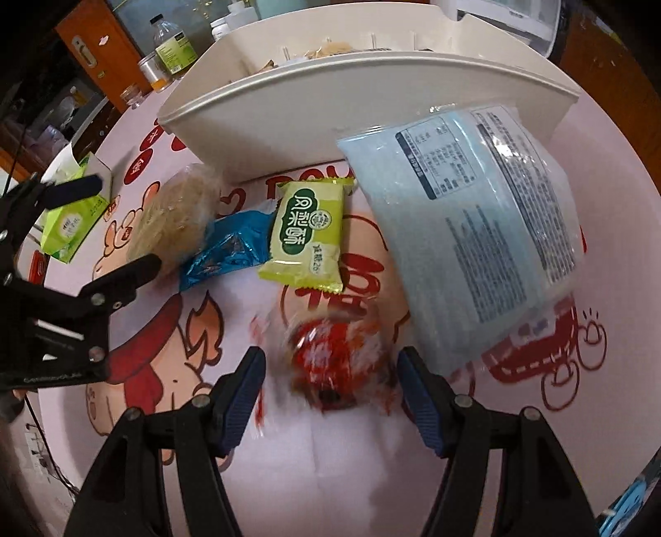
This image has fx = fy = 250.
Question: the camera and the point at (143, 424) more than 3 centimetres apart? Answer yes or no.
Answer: Yes

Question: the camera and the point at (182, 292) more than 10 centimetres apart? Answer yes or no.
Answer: Yes

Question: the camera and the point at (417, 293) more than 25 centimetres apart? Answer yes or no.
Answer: No

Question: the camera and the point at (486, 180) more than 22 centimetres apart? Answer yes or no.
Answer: No

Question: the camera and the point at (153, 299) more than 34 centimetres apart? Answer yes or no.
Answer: No

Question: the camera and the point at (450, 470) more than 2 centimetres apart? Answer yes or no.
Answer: Yes

